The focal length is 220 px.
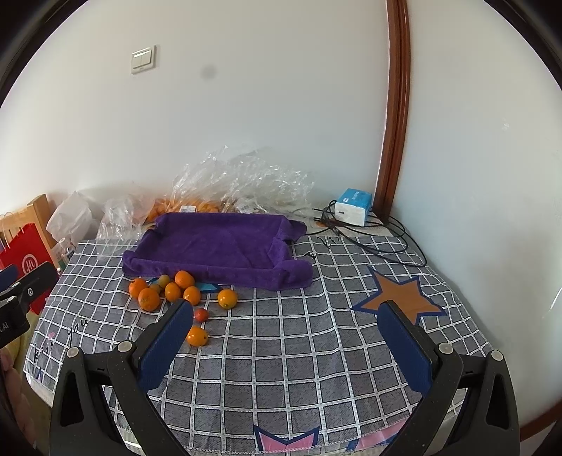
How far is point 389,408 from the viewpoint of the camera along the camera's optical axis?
0.643ft

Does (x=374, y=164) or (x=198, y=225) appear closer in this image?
(x=198, y=225)

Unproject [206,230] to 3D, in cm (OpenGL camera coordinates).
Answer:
(-20.2, 2.2, -52.4)

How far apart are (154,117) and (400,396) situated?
34.16 inches

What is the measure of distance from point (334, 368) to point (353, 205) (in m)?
0.426

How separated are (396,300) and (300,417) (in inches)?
10.54

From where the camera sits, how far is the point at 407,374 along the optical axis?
0.067 metres

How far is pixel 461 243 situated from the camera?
38.4 cm

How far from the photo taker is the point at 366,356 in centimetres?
26.7

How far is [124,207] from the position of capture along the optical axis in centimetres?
49.1

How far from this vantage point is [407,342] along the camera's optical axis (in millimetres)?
72

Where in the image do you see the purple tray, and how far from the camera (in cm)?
(218, 246), 47.5 cm

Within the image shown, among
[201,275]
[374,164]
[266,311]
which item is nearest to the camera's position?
[266,311]

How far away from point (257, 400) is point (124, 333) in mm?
244

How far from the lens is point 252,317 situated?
0.329 metres

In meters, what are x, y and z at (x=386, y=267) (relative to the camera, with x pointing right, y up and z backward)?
(0.223, -0.063, -0.440)

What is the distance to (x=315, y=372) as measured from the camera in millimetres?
251

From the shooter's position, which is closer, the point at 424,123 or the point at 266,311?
the point at 266,311
